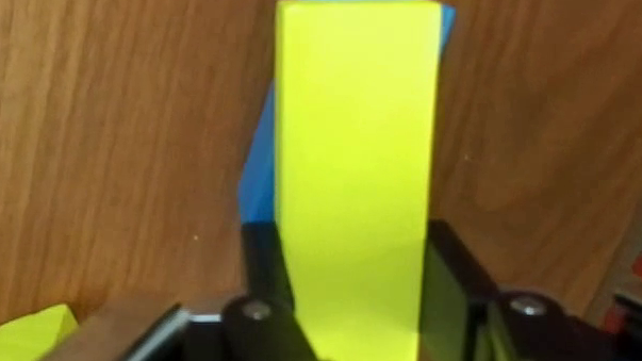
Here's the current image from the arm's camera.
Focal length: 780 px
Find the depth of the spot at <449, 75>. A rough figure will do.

Its depth is about 200 millimeters.

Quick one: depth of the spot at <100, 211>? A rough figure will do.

Close to 202 millimeters.

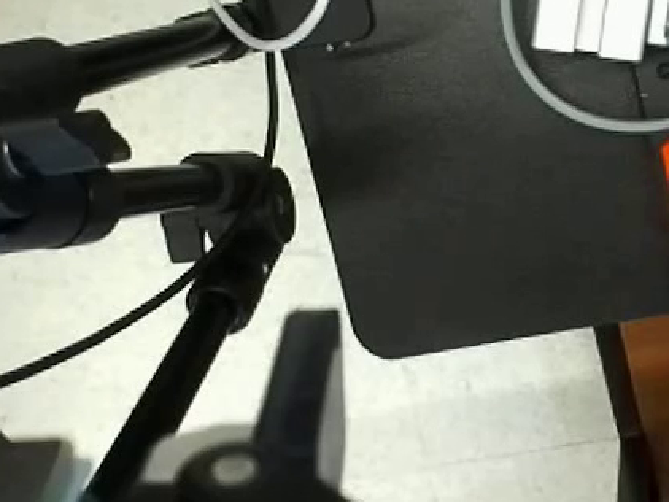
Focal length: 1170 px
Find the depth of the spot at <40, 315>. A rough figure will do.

Its depth is about 1425 millimeters.

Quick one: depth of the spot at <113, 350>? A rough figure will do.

Close to 1452 millimeters.

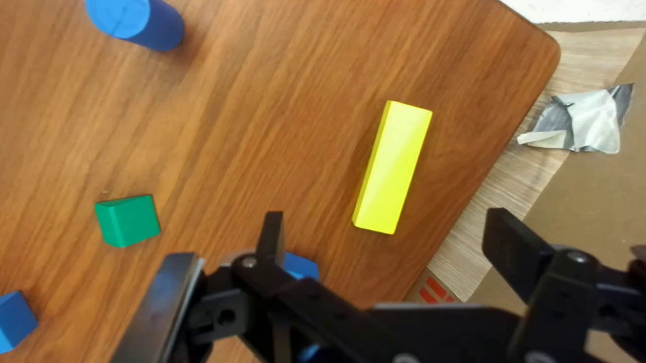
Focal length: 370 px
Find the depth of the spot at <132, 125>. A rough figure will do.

Its depth is about 250 millimeters.

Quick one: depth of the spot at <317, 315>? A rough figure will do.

Close to 82 millimeters.

